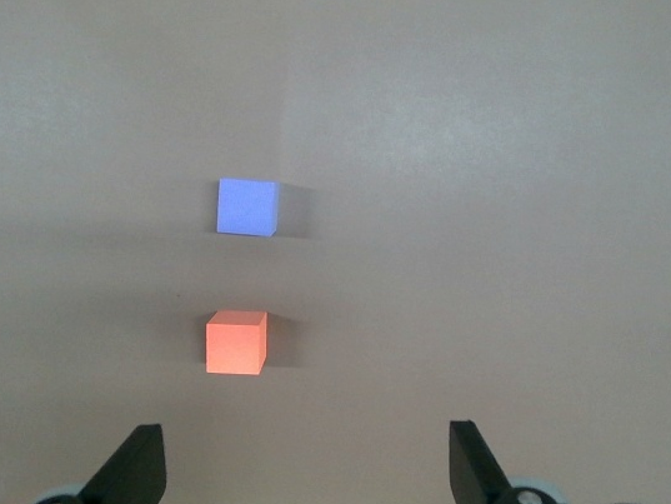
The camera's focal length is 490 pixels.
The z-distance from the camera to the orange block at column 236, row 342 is 56 cm.
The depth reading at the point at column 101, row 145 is 58 cm.
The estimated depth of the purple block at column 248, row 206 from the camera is 53 cm.
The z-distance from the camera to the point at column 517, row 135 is 57 cm.
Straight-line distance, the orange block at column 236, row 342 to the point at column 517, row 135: 41 cm.
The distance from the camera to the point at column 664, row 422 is 63 cm.
